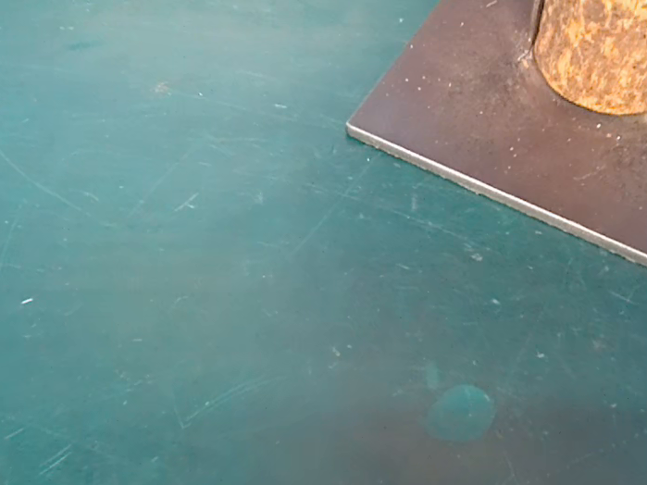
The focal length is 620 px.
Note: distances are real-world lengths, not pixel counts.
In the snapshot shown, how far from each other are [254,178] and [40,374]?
9.2 centimetres

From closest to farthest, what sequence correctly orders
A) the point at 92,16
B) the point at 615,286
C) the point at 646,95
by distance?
the point at 615,286
the point at 646,95
the point at 92,16

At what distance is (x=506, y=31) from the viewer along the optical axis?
0.273 meters

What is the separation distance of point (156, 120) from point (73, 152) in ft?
0.104

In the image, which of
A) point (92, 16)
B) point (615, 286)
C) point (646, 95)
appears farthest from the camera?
point (92, 16)

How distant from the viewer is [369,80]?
26.2 centimetres

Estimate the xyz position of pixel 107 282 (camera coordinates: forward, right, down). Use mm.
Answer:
(215, -68, 13)

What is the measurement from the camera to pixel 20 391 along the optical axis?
195mm

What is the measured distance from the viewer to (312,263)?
213 mm

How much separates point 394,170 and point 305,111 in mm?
45

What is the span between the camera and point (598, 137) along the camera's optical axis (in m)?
0.232

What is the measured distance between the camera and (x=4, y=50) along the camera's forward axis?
0.938 ft

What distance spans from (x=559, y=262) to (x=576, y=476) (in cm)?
7.0

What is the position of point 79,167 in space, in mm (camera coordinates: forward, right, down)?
(244, -87, -24)

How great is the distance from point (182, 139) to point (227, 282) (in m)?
0.066

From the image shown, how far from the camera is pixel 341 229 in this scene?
0.721 feet

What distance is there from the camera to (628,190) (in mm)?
218

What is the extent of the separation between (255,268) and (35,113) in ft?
0.375

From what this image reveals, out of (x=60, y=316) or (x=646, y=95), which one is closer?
(x=60, y=316)

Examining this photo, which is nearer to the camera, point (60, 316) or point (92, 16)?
point (60, 316)

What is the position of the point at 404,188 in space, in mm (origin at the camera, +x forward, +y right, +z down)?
(228, 31, -18)

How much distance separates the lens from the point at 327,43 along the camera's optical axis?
277 millimetres
